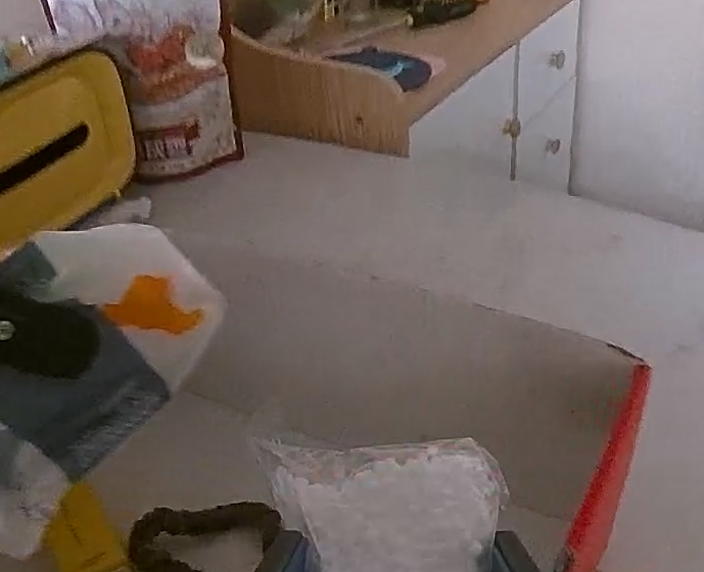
Query: Need the closer of the spot at (x=667, y=198) and the box located at (x=619, y=462) to the camera.
Result: the box located at (x=619, y=462)
Query: Estimate how far the black scrunchie located at (x=198, y=524) lies from the box located at (x=619, y=462) in the physical scene. No need to be exact. Spell it out.
Result: twenty centimetres
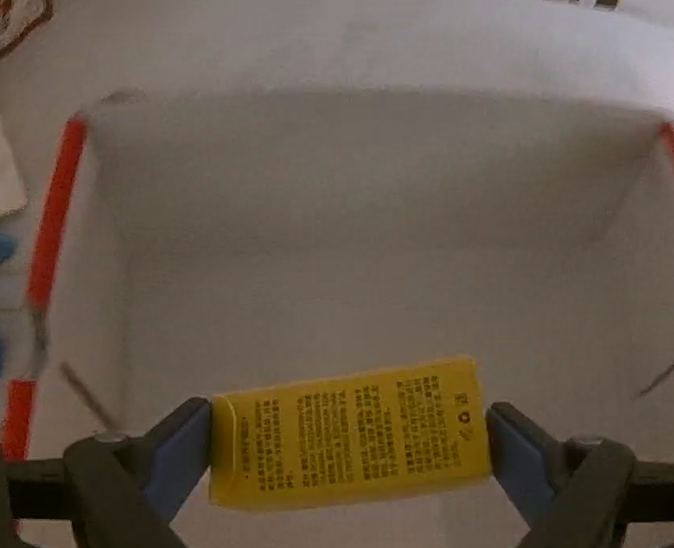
Query: Need the closer of the small yellow box located at (x=347, y=431) and the spot at (x=563, y=331) to the camera.
Result: the small yellow box located at (x=347, y=431)
Query: Estimate how far the open red-edged cardboard box located at (x=367, y=238) lies from the spot at (x=67, y=373) in the physical scene. No need to be exact. Spell it out.
Result: seventeen centimetres
